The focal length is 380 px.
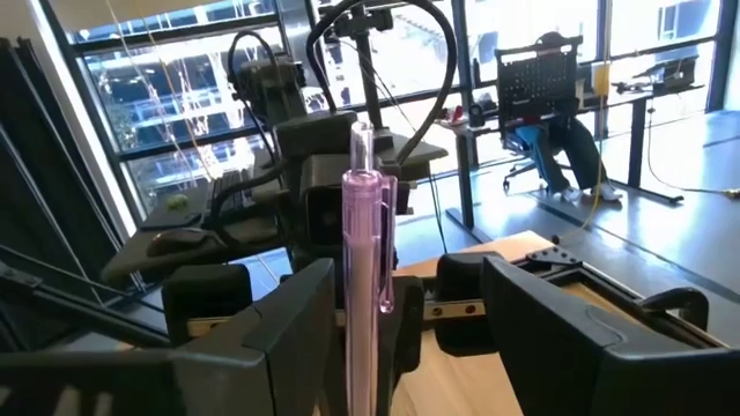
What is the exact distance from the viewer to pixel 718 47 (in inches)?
154.75

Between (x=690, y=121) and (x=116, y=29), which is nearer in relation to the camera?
(x=116, y=29)

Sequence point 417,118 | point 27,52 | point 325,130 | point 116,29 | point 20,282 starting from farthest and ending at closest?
point 417,118, point 116,29, point 27,52, point 20,282, point 325,130

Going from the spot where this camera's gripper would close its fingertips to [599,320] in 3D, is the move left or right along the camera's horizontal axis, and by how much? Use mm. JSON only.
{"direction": "right", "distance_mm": 30}

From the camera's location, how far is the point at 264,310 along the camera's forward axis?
72mm

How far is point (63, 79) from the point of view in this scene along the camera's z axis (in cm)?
255.4

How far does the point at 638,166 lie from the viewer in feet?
9.386

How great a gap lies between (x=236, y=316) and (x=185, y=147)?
3459mm

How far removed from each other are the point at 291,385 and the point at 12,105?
3093mm

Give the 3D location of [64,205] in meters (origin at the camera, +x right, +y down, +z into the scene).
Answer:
(-2.036, -0.027, 2.412)

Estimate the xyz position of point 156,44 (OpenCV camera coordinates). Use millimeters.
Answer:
(-1682, -1259, 2835)

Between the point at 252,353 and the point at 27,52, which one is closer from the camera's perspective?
the point at 252,353

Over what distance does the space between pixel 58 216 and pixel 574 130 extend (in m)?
3.546

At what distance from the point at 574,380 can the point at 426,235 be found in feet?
9.137

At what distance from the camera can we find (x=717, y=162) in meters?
3.045

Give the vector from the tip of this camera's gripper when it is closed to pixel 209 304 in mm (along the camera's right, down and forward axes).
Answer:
(-84, 23, 54)

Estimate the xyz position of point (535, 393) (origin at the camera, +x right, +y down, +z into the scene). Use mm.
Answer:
(33, 38, 77)

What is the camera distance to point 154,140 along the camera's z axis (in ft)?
9.984

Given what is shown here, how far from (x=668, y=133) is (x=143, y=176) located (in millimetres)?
5075

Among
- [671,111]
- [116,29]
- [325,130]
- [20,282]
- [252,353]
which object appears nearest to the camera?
[252,353]

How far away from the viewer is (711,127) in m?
3.820

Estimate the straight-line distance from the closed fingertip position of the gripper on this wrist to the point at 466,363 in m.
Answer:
0.398

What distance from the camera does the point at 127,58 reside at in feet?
9.285

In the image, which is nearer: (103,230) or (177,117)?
(103,230)

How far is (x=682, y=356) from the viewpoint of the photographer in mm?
44

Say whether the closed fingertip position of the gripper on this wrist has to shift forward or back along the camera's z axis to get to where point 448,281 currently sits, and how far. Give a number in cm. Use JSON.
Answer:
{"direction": "forward", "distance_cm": 9.1}

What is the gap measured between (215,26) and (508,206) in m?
2.691
